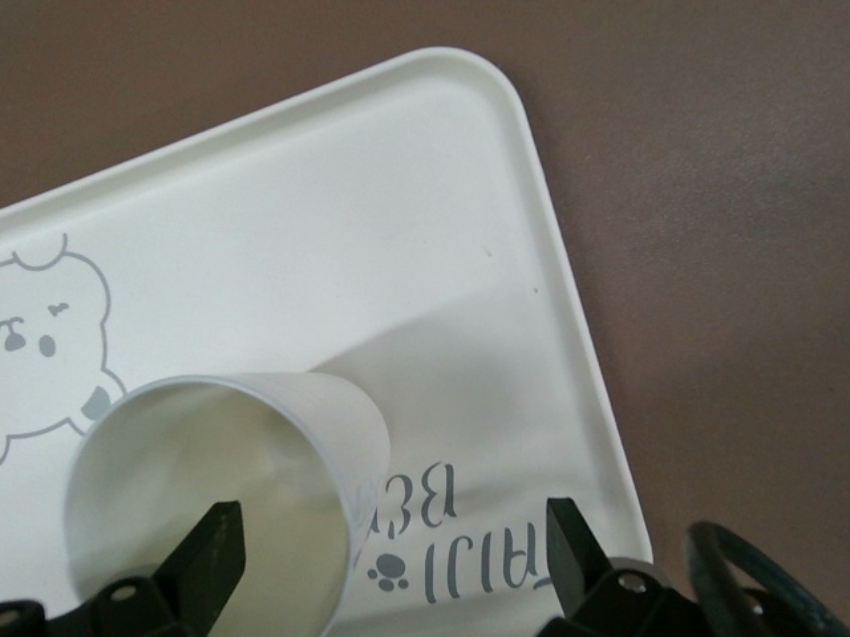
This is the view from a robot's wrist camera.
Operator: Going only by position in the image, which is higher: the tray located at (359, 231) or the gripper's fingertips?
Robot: The tray located at (359, 231)
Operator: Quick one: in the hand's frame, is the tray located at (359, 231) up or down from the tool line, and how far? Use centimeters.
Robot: up by 9.0
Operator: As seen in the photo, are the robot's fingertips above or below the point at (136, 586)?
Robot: Above
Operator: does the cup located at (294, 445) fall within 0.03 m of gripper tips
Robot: Nope
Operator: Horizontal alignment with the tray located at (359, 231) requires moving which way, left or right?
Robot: left
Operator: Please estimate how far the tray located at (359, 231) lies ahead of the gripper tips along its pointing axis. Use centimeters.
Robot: 4.7
